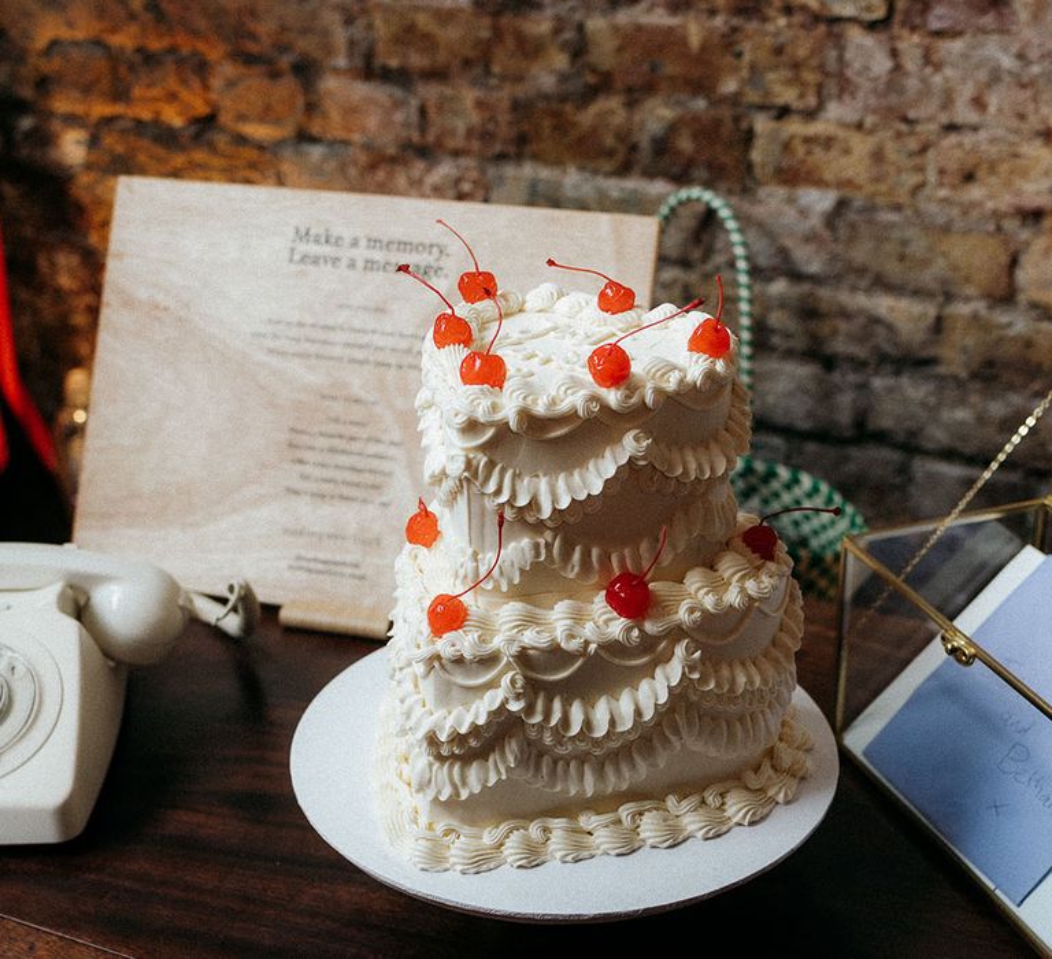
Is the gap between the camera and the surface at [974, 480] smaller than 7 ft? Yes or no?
yes
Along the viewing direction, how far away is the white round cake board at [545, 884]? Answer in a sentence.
The distance from the camera to the white round cake board at [545, 884] is 2.9 ft.
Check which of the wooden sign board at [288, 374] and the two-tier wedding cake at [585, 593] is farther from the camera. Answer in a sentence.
Between the wooden sign board at [288, 374] and the two-tier wedding cake at [585, 593], the greater distance from the camera belongs to the wooden sign board.
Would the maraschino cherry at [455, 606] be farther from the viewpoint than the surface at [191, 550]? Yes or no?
no
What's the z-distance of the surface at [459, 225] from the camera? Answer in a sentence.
The range from the camera to the surface at [459, 225] is 4.1 ft.
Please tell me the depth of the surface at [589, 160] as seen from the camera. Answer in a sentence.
Looking through the camera, the surface at [589, 160] is about 4.9 ft away.
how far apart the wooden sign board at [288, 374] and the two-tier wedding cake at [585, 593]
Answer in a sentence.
The wooden sign board at [288, 374] and the two-tier wedding cake at [585, 593] sit about 1.4 ft from each other.
